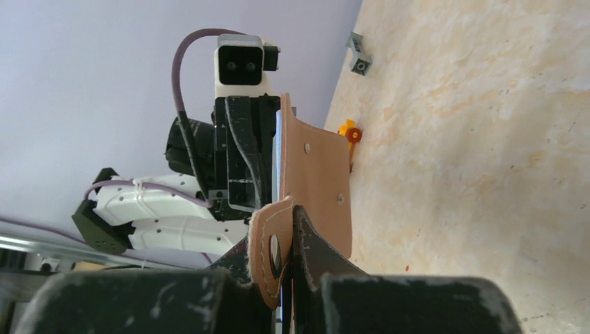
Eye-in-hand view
Question: Looking at this photo, is the spot at pixel 526,49 farther from the camera than the spot at pixel 30,56? Reply YES or NO.
Answer: NO

Question: Please compute the straight-line distance between the spot at pixel 526,49 and the spot at pixel 306,240. (in meters) Digits only.
Answer: 0.289

Question: Which one is farther, camera-wise: the spot at pixel 84,264 or the spot at pixel 424,191?
Answer: spot at pixel 84,264

Question: What's the distance to the spot at pixel 260,254 from the camera position, in meters? Digits only.
Answer: 0.083

Question: Compare the depth of the spot at pixel 306,240 and the spot at pixel 16,17. Which is farther?
Answer: spot at pixel 16,17

Question: how far is it the spot at pixel 30,56 to the spot at pixel 424,191
(in meters) Digits only.
Answer: 0.889

Question: Determine the distance from the spot at pixel 84,264 to the spot at pixel 16,17. (in meters) Digits only.
Answer: 0.606

